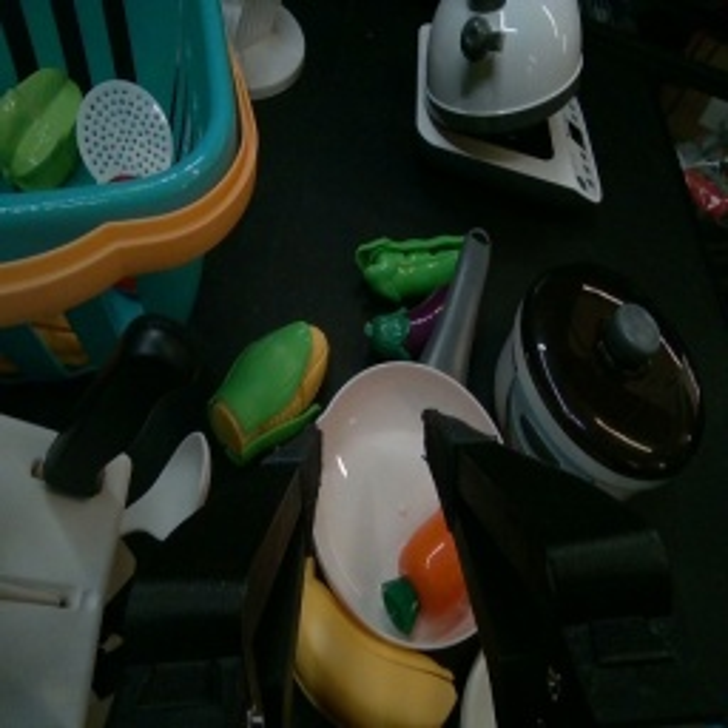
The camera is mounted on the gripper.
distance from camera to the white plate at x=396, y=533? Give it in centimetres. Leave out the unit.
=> 23.5
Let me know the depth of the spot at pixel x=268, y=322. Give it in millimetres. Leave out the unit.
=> 284
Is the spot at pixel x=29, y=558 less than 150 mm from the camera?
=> Yes
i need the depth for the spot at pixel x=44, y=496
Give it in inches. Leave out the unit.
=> 4.6
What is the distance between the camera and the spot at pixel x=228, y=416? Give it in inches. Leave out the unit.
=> 8.8
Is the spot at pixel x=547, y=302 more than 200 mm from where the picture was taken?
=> Yes
